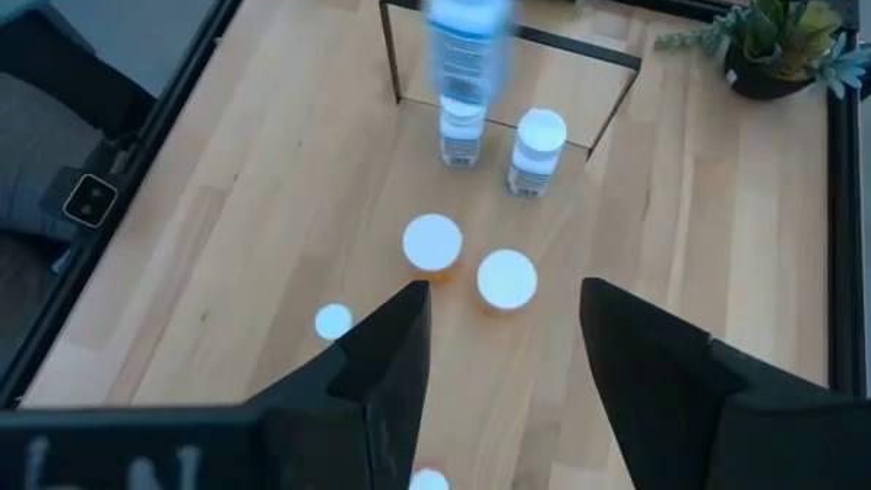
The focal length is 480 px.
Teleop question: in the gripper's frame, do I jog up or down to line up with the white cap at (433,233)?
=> Move the gripper down.
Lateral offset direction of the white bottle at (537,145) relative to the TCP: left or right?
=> Easy: right.
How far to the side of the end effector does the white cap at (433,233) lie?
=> From here, 3.5 centimeters left.
